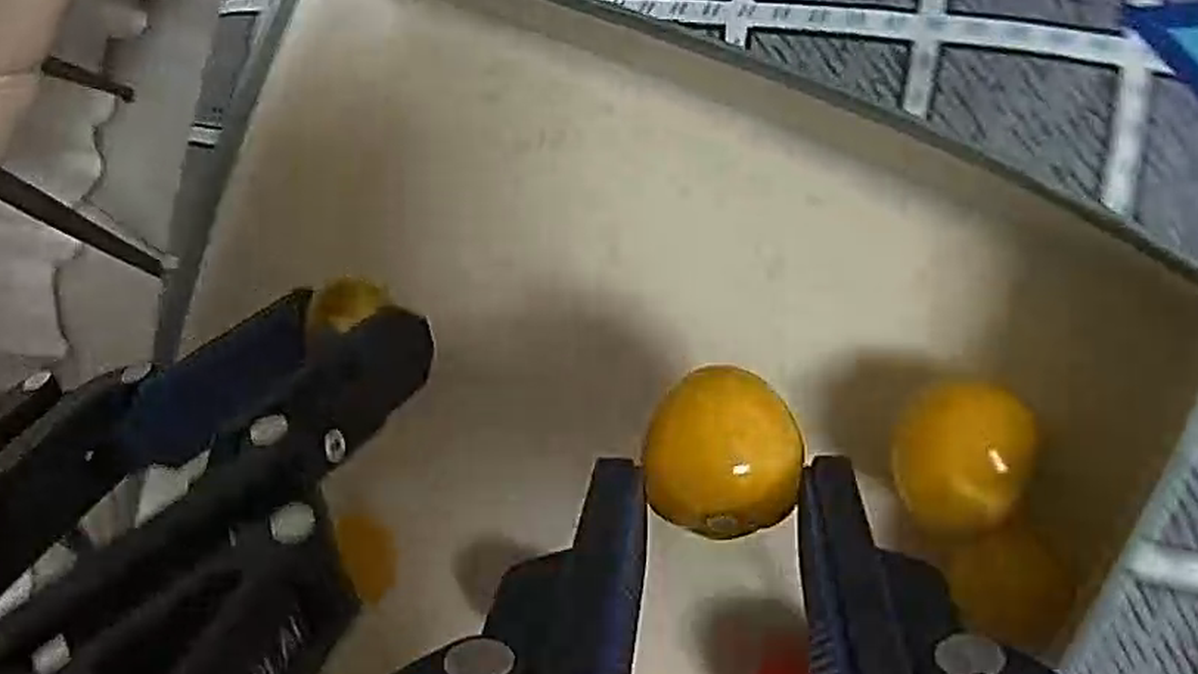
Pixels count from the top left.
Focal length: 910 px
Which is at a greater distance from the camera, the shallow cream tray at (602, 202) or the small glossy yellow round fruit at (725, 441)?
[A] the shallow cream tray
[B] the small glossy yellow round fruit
[A]
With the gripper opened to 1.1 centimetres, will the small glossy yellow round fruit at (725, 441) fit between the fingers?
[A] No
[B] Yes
[A]
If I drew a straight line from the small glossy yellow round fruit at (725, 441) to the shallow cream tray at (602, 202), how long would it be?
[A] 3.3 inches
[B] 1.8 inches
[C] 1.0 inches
[A]
